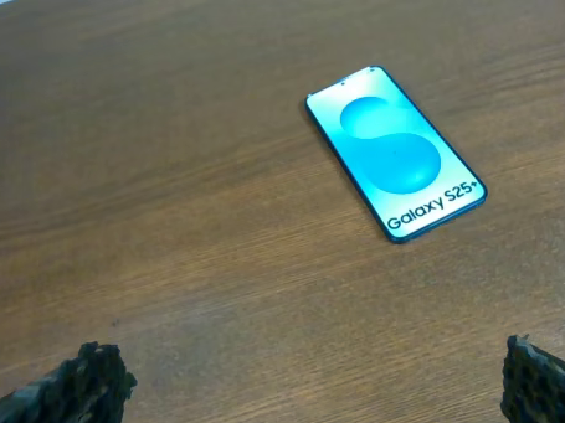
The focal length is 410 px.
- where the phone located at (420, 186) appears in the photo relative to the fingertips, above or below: Above
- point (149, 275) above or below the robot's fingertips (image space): Above
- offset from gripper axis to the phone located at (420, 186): Right 3 inches and down 1 inch
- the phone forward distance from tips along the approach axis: 8 inches
